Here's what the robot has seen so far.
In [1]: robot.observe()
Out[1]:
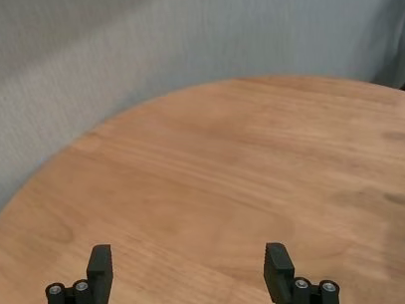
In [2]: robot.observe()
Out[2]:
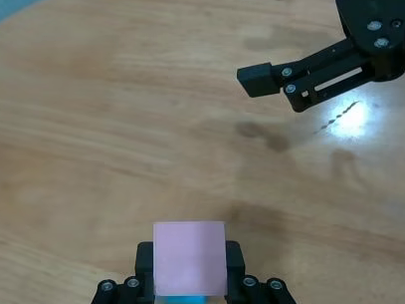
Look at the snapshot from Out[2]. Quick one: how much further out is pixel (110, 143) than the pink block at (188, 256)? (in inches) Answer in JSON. {"result_in": 6.5}
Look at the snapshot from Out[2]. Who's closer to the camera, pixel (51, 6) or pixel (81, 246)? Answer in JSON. {"result": "pixel (81, 246)"}
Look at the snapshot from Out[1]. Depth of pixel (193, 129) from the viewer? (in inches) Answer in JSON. {"result_in": 19.2}
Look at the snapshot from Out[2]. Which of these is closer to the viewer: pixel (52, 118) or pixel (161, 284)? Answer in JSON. {"result": "pixel (161, 284)"}
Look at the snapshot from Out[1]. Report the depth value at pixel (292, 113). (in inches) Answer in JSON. {"result_in": 19.1}
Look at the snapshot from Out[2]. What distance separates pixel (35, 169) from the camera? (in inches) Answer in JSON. {"result_in": 12.7}
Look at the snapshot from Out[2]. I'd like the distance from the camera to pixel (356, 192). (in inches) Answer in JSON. {"result_in": 11.8}
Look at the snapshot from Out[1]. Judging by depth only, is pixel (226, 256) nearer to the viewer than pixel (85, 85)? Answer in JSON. {"result": true}
